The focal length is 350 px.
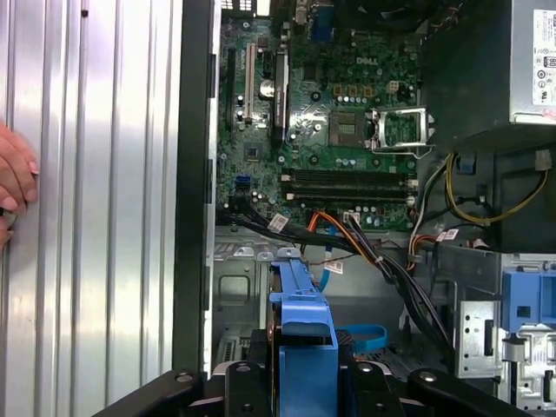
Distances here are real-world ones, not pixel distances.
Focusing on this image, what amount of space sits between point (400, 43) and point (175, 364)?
1.379 ft

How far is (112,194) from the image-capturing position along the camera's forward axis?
407 millimetres

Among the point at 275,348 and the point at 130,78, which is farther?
the point at 130,78

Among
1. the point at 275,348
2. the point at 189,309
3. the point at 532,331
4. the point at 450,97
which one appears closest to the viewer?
the point at 275,348

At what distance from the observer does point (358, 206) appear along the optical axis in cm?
40.4

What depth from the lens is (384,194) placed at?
0.41 m

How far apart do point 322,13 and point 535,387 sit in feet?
1.33

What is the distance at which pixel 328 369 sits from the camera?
125mm

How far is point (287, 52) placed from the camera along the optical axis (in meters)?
0.34

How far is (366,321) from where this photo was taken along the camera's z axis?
16.81 inches

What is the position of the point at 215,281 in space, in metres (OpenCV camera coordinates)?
(-0.073, 0.082, 0.411)

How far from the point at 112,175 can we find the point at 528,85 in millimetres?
424

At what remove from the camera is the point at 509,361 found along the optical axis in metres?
0.27

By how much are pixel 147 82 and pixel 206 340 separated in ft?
1.04

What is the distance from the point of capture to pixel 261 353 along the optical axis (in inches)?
5.24

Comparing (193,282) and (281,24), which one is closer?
(193,282)

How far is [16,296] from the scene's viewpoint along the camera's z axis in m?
0.40

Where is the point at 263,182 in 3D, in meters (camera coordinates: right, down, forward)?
(-0.015, -0.037, 0.401)

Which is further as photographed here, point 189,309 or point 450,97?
point 450,97

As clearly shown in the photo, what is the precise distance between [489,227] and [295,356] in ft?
1.22

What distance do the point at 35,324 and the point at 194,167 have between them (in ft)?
1.04

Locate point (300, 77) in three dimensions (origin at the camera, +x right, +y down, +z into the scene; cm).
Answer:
(2.8, -16.1, 40.6)

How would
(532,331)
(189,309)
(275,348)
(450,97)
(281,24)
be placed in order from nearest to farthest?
(275,348), (189,309), (532,331), (450,97), (281,24)
